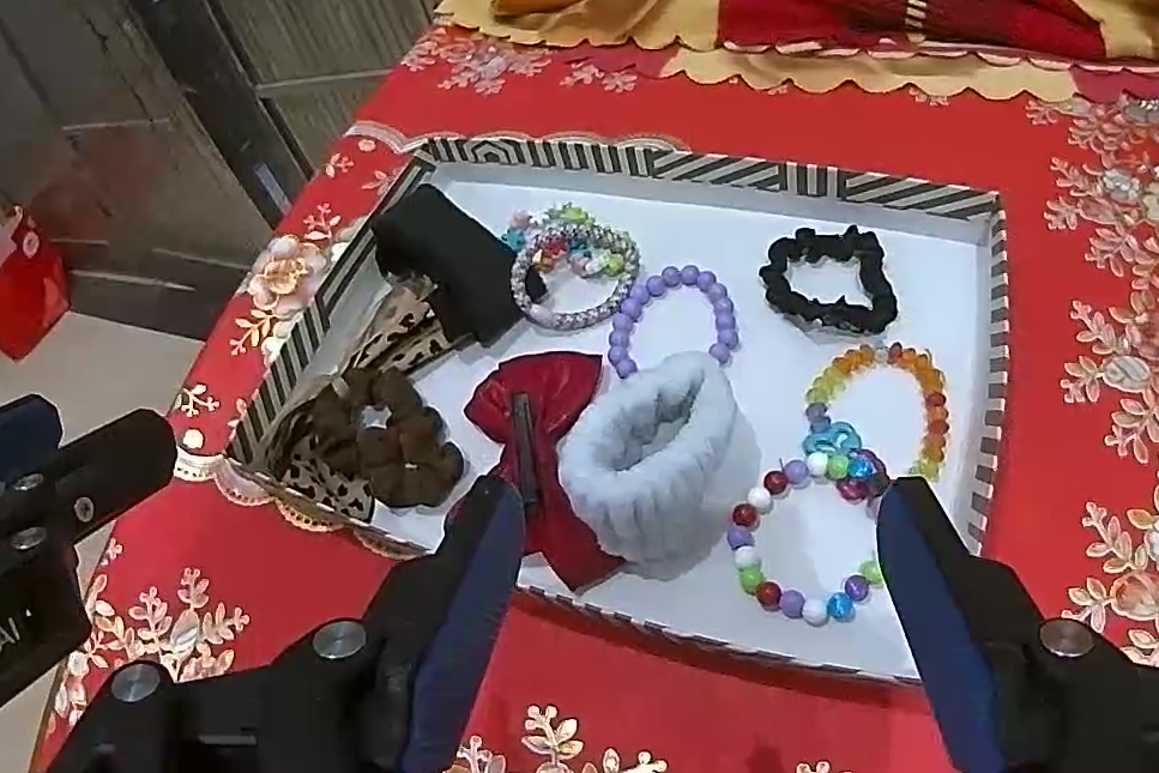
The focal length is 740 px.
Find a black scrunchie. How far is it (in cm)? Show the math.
Location: (858, 247)
Opposite edges: (763, 285), (886, 279)
Size in pixels = √((886 - 763)² + (285 - 279)²) = 123 px
True size ≈ 5.9 cm
Depth = focal length · true size / size in pixels = 740 · 5.9 / 123 = 35.5 cm
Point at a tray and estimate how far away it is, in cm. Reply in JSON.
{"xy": [705, 209], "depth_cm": 39.9}
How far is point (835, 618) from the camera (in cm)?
25.8
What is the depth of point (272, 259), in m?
0.42
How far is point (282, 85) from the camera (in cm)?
106.5
